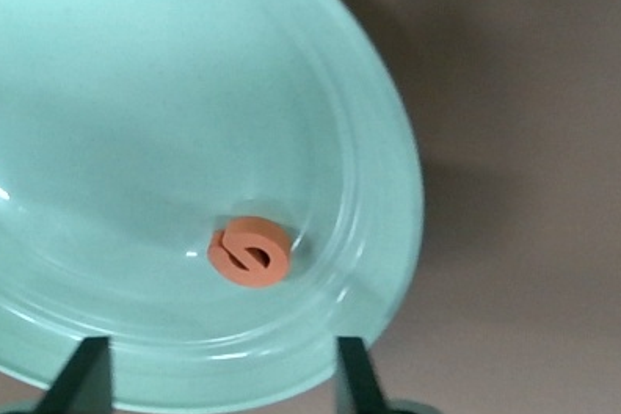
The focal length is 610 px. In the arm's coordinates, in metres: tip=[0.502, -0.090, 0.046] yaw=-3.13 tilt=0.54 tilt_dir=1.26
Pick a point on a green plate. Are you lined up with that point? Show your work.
Green plate: pixel (41, 61)
Going straight down, the gripper lands at: (253, 247)
Gap right in the picture ≈ -0.065 m
Gap up in the picture ≈ 0.060 m
Picture right, in the arm's axes = (cos(yaw), sin(yaw)) = (cos(-3.13), sin(-3.13)) = (-1.000, -0.012)
Picture up, in the arm's axes = (-sin(yaw), cos(yaw)) = (0.012, -1.000)
Move = gap right · picture right + gap up · picture up = -0.065 · (-1.000, -0.012) + 0.060 · (0.012, -1.000) = (0.066, -0.059) m
New position = tip + move = (0.502, -0.090) + (0.066, -0.059) = (0.568, -0.149) m
Length of the move = √(0.066² + (-0.059)²) = 0.089 m
Lined up (within 0.02 m)? 0.089 ≥ 0.02, so no
